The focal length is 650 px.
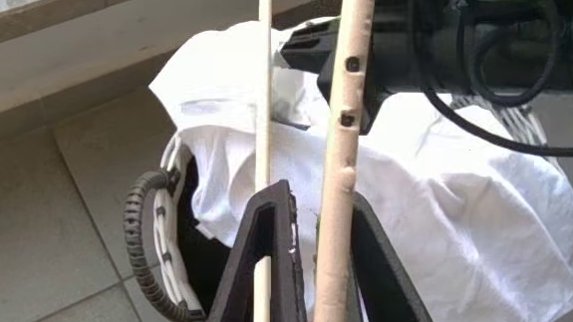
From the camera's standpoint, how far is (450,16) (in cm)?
35.5

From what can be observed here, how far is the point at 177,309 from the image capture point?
49.4cm

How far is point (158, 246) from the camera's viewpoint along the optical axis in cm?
52.8

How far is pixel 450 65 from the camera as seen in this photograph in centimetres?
36.4

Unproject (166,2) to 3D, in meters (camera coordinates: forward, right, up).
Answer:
(0.776, -0.142, 0.184)

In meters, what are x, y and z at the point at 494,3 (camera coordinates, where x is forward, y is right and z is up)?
(0.330, 0.099, 0.075)

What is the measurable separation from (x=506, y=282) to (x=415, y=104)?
0.545 ft

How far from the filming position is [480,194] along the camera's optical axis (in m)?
0.53

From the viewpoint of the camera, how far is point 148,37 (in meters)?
0.83

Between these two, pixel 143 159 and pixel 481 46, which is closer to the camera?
pixel 481 46

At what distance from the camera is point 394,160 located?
1.650ft

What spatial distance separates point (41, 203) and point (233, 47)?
0.44 m

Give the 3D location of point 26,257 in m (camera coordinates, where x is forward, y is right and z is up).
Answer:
(0.819, -0.339, -0.125)

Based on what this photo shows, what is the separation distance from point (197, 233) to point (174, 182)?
0.167 feet

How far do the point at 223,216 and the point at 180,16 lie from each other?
14.96 inches

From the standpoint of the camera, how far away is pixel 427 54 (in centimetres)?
36.5

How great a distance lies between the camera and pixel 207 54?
0.55 m

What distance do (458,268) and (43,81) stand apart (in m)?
0.55

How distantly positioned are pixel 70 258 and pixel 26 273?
58 millimetres
